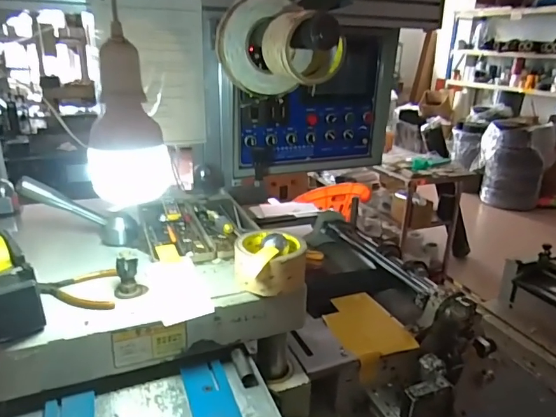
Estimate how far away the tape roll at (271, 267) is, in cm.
59.6
